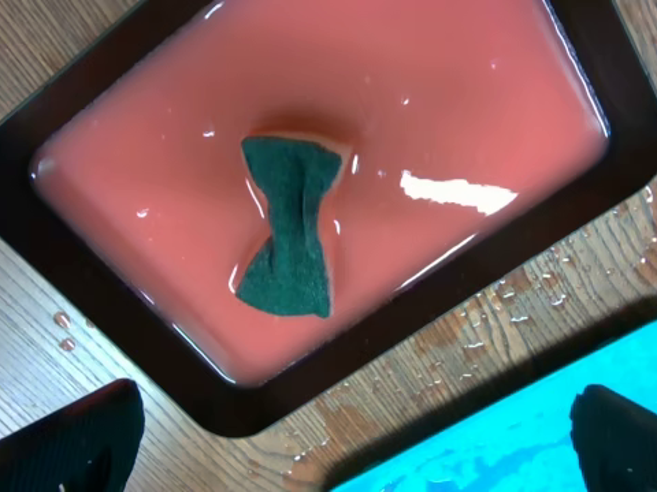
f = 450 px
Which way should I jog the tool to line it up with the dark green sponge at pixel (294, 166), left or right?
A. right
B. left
B.
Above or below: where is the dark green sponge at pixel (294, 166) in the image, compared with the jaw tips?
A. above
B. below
A.
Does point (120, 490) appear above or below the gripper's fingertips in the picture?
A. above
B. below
B.
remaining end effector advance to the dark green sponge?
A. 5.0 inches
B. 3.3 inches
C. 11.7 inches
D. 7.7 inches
A.
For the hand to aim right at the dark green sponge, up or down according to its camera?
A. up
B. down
A.
